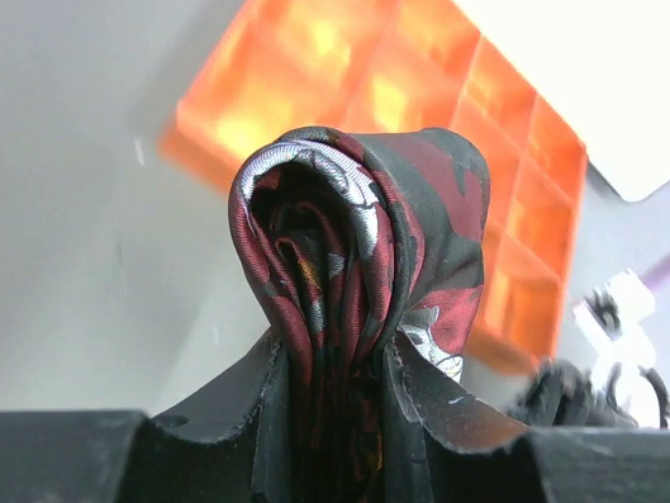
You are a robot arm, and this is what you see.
**Need depth of point (398, 380) from the camera. In centimetres, please. Number only.**
9.4

**which of point (114, 273) and point (386, 151) does the camera see from farther away**
point (114, 273)

**What depth would a depth sensor at the camera report for point (447, 228)? In centimetres, please. Number only.**
13.1

**From where the camera stands, is point (445, 216) or point (31, 432) closer?**
point (31, 432)

**Find the real distance, not the image one, between point (445, 216) and point (386, 151). In centimetres, please. Number only.**
2.5

